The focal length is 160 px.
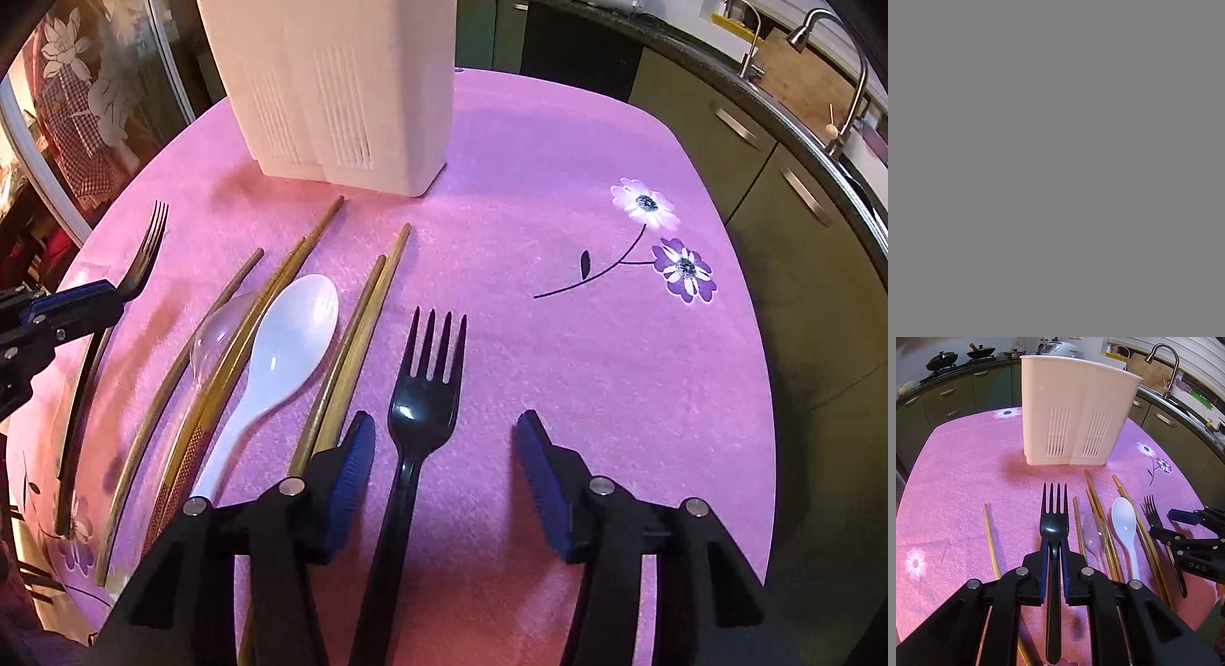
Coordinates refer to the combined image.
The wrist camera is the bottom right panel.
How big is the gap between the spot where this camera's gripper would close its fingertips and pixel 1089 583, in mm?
62

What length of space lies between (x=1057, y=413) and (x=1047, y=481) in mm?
93

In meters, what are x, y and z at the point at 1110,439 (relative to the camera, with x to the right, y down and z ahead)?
(0.073, -0.088, 0.204)

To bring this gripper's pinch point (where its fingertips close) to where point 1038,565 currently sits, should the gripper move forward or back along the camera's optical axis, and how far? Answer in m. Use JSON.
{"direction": "back", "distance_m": 0.046}

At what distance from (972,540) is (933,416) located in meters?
1.412

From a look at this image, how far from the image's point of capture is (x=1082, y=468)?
24.1 cm

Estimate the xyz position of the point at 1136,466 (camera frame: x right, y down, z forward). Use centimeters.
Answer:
(14.7, -6.7, 26.8)

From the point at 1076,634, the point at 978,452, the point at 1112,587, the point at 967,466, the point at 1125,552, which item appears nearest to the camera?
the point at 1112,587

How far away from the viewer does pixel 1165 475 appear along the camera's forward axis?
0.897ft

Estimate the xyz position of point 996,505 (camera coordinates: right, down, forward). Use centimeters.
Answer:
(-7.9, 0.5, 18.3)

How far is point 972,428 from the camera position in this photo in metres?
0.282

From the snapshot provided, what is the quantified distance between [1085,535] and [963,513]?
153 mm

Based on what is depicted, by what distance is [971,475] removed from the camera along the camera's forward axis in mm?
205

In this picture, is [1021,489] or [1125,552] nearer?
[1125,552]

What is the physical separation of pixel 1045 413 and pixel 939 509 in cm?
18.5

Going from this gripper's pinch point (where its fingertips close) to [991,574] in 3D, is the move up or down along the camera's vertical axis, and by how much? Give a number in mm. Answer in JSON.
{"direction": "down", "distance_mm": 38}

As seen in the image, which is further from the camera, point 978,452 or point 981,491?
point 978,452

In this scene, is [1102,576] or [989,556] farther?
[989,556]

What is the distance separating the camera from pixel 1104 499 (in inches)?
8.32

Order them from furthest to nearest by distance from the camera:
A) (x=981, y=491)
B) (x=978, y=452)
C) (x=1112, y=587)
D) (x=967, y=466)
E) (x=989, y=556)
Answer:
(x=978, y=452), (x=967, y=466), (x=981, y=491), (x=989, y=556), (x=1112, y=587)

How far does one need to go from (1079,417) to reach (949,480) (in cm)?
20.8

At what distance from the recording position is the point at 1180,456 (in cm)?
59.6

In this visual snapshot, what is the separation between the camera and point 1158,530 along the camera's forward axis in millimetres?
177

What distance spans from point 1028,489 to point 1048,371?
0.147 metres

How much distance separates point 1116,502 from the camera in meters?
0.192

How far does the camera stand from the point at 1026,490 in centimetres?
20.2

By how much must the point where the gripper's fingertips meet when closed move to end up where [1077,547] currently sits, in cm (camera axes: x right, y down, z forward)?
(2.6, 1.5, 3.8)
